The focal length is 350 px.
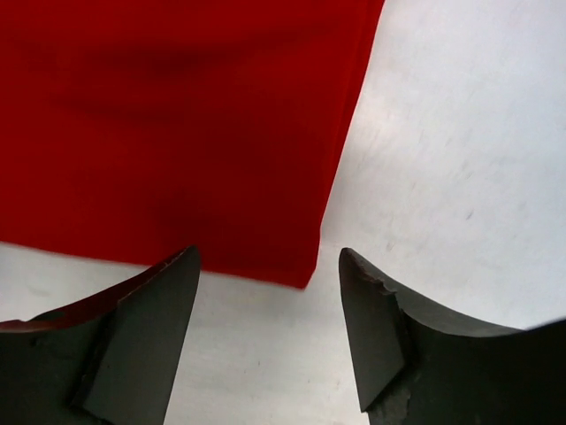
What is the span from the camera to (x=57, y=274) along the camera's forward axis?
193 mm

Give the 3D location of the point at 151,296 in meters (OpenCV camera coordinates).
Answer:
(-0.037, 0.022, 0.098)

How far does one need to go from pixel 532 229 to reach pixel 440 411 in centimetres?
18.4

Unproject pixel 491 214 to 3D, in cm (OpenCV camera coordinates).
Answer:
(12.0, -0.2, 19.8)

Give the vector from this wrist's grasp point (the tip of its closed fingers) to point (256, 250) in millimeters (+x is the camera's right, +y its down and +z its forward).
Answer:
(-9, 1, 44)

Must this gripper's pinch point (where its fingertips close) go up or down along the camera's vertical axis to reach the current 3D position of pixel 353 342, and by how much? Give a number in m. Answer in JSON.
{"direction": "down", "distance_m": 0.029}

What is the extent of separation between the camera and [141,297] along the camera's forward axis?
0.304 ft

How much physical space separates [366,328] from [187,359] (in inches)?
5.70

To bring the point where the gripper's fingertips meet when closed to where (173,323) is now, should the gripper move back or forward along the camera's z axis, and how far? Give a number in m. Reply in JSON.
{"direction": "back", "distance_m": 0.031}

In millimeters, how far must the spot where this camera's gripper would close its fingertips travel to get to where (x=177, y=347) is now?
51

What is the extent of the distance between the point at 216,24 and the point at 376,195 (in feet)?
0.38

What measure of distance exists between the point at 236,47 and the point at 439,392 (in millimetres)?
157

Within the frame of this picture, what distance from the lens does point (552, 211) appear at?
200 millimetres

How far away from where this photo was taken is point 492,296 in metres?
0.21

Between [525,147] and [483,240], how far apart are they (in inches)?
2.21

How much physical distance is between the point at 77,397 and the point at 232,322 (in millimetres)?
145

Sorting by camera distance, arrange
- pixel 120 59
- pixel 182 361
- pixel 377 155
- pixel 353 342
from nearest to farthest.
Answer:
pixel 353 342
pixel 120 59
pixel 377 155
pixel 182 361

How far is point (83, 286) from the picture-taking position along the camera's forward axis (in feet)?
0.64

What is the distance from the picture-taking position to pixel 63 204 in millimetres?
178

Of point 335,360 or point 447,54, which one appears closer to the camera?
point 447,54

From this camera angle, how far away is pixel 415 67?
174 millimetres

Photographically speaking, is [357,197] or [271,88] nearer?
[271,88]

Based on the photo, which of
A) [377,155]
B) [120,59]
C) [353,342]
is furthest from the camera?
[377,155]

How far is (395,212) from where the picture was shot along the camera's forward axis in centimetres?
19.5

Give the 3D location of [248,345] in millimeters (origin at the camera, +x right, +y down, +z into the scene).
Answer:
(-21, 79, 213)

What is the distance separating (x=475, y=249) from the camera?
0.20 metres

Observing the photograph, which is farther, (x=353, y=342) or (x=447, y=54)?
(x=447, y=54)
